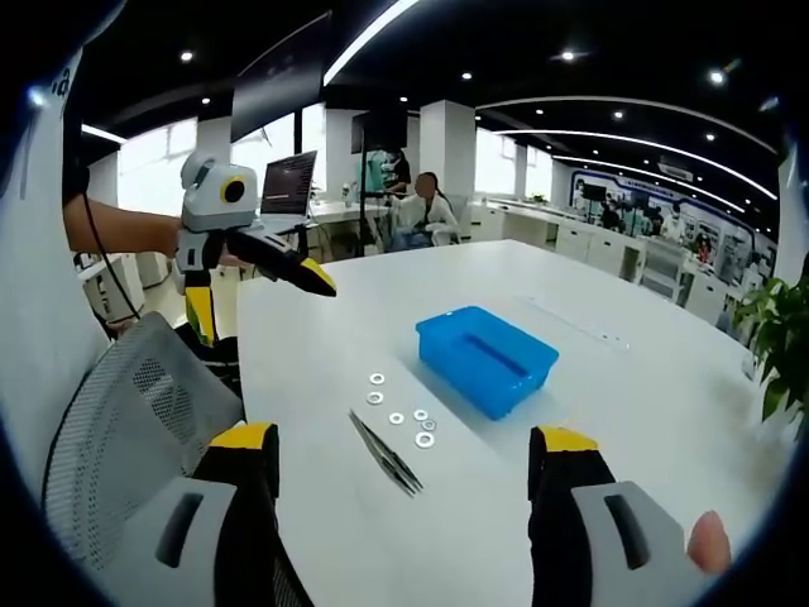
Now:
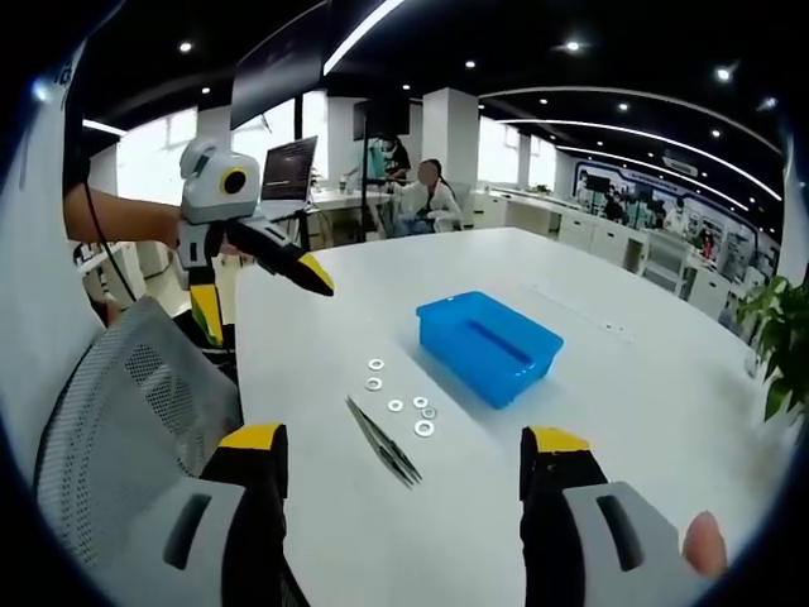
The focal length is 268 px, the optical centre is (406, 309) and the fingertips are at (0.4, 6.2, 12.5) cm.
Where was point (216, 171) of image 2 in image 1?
[216, 181]
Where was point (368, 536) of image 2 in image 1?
[371, 543]
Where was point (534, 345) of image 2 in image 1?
[530, 358]
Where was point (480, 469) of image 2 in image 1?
[480, 478]
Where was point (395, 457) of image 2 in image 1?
[397, 467]
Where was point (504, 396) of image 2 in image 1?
[502, 408]
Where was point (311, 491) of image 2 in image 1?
[314, 500]
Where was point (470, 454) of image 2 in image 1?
[470, 464]
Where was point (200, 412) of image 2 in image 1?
[201, 422]
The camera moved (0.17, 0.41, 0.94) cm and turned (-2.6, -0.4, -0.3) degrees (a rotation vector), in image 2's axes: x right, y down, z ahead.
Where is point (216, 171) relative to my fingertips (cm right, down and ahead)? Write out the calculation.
In image 1: (216, 181)
Lens distortion: too large to triangulate
Depth ~ 16.9 cm
Right of the camera ~ -16.7 cm
Down from the camera ~ -12.2 cm
Offset = (right, down, depth) - fingertips = (-16.7, -12.2, 16.9) - (0.4, 6.2, 12.5) = (-17.1, -18.4, 4.4) cm
If I closed now, would that point be between the fingertips? no
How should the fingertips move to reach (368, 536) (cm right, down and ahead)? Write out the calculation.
In image 1: (371, 543)
Lens distortion: too large to triangulate
Depth ~ 14.8 cm
Right of the camera ~ -2.9 cm
Down from the camera ~ 17.3 cm
Offset = (right, down, depth) - fingertips = (-2.9, 17.3, 14.8) - (0.4, 6.2, 12.5) = (-3.3, 11.1, 2.3) cm
If I closed now, would that point be between the fingertips? no
